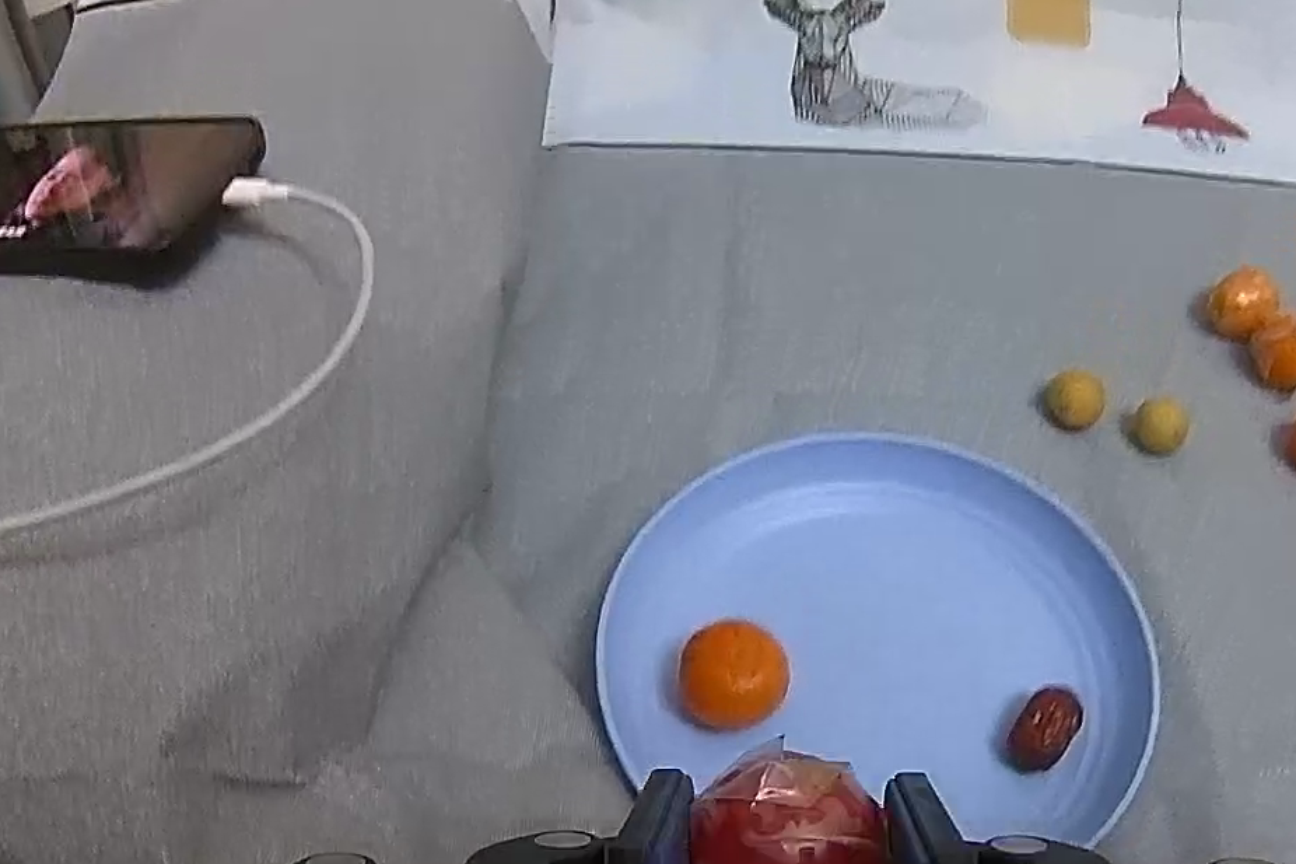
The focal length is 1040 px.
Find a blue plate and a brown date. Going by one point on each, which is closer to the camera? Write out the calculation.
Blue plate: at (923, 584), depth: about 39.7 cm
Brown date: at (1047, 723), depth: about 34.7 cm
Depths: 34.7 < 39.7
Closer to the camera: brown date
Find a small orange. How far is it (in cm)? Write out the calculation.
Position in the image: (728, 667)
Edge pixels: (679, 674), (790, 674)
Size in the image = 790 - 679 = 111 px
Real size: about 3.7 cm
Distance from the camera = focal length * real size / size in the image = 1040 * 3.7 / 111 = 34.7 cm
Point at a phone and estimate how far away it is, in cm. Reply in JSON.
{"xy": [91, 199], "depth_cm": 26.8}
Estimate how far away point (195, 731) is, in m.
0.213
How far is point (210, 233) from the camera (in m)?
0.287
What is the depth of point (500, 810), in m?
0.293
